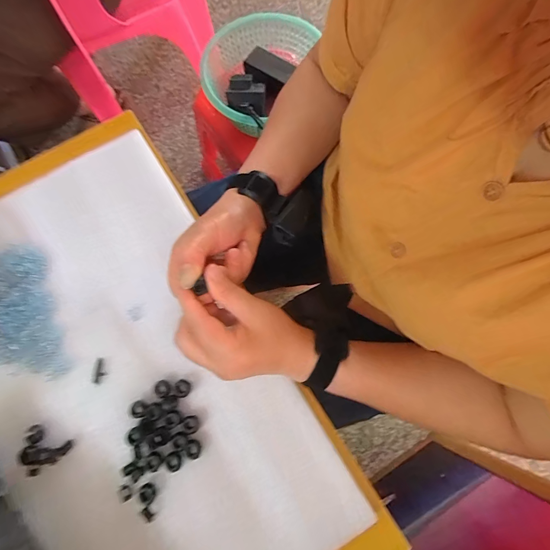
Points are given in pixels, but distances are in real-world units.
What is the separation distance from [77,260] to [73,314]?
6.4 centimetres

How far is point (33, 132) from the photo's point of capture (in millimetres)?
780

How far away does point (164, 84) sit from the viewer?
998mm

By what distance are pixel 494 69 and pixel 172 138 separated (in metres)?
0.935

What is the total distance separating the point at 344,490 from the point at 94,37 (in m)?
0.897

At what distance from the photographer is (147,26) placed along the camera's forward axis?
71.3cm

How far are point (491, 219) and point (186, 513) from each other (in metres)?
0.362

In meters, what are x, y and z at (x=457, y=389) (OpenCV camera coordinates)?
(0.166, 0.104, 0.295)

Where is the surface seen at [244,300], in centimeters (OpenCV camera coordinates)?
(-2.7, 2.3, 29.1)

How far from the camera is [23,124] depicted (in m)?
0.731

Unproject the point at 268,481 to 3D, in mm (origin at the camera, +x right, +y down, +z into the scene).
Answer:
(-6, 201, 317)

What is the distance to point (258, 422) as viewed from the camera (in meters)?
0.336

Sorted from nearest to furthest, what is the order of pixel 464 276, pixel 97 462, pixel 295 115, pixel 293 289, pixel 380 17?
pixel 464 276 → pixel 380 17 → pixel 97 462 → pixel 295 115 → pixel 293 289

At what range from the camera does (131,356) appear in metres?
0.350

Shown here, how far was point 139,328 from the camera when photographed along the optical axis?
35.6 centimetres

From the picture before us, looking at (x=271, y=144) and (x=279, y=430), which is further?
(x=271, y=144)

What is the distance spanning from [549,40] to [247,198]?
0.250 m

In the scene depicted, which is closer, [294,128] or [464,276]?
[464,276]

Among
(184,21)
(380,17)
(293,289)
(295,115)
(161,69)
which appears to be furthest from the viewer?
(161,69)

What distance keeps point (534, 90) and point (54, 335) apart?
1.482ft

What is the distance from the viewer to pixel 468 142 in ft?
0.690

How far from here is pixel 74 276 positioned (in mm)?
373

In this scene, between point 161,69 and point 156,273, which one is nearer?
point 156,273
